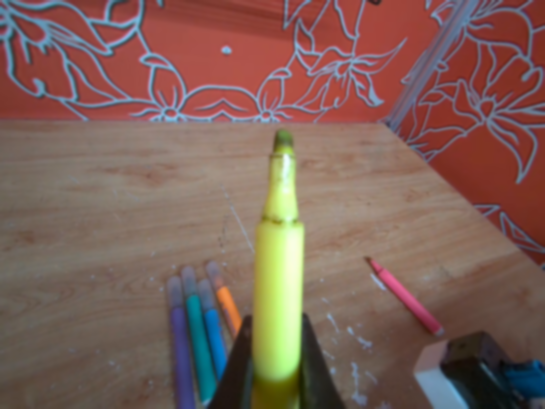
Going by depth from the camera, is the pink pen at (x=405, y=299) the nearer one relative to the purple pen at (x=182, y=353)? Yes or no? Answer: no
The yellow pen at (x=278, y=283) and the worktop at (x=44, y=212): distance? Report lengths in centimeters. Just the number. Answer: 38
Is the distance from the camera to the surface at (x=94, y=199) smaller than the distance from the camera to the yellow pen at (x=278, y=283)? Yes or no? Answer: no
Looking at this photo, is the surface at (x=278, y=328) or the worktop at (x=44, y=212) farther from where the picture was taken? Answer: worktop at (x=44, y=212)
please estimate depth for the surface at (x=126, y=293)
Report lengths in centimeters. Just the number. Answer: 27
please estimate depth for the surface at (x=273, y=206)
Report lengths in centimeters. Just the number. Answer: 7
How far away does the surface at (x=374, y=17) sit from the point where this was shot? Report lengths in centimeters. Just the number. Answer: 52
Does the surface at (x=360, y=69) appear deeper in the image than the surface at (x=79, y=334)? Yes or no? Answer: yes
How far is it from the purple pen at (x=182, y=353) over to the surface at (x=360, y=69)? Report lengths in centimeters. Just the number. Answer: 69
